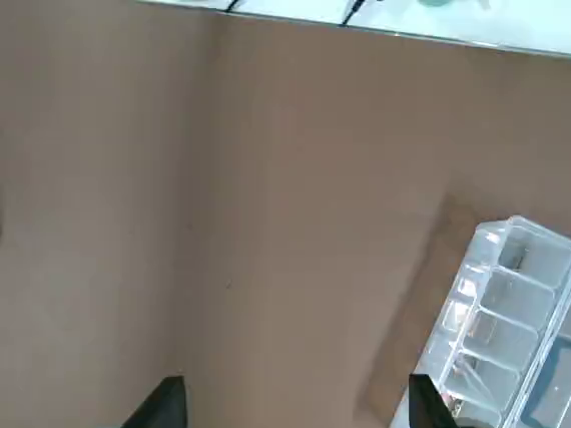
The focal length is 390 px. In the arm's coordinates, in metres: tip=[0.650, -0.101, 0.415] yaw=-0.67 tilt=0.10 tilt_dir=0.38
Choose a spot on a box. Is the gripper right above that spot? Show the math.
Box: at (516, 321)
Going straight down, the gripper lands at: (303, 272)
Error right in the picture ≈ 0.278 m
Error up in the picture ≈ -0.061 m
Picture right, in the arm's axes = (cos(yaw), sin(yaw)) = (cos(-0.67), sin(-0.67)) = (0.784, -0.621)
Picture up, in the arm's axes = (-sin(yaw), cos(yaw)) = (0.621, 0.784)
Move = error right * picture right + error up * picture up = 0.278 * (0.784, -0.621) + (-0.061) * (0.621, 0.784) = (0.180, -0.220) m
Goal = tip + move = (0.650, -0.101) + (0.180, -0.220) = (0.830, -0.321) m
Length of the move = sqrt(0.180^2 + (-0.220)^2) = 0.284 m
Lined up (within 0.02 m)? 0.284 >= 0.02, so no
